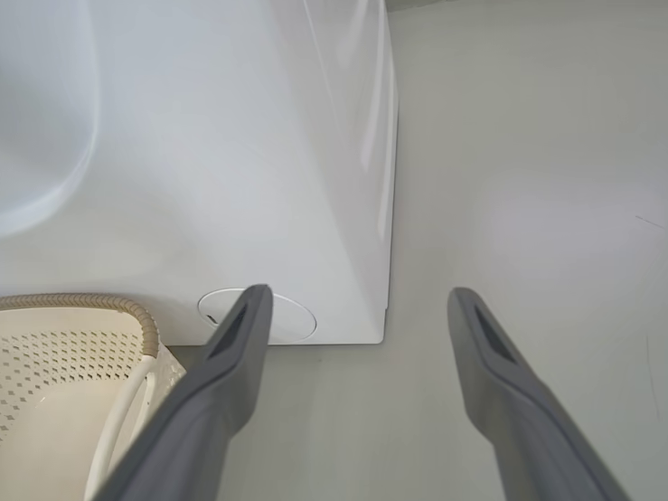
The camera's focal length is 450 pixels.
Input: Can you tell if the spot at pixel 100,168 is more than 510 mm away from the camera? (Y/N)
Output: N
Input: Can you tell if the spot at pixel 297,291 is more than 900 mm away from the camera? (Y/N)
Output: N
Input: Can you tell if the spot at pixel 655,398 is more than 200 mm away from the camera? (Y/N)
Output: Y
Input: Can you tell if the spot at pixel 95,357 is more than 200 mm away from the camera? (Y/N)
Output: Y
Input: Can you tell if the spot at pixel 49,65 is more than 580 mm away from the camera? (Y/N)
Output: N
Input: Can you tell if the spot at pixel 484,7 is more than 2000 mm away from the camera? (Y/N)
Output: N
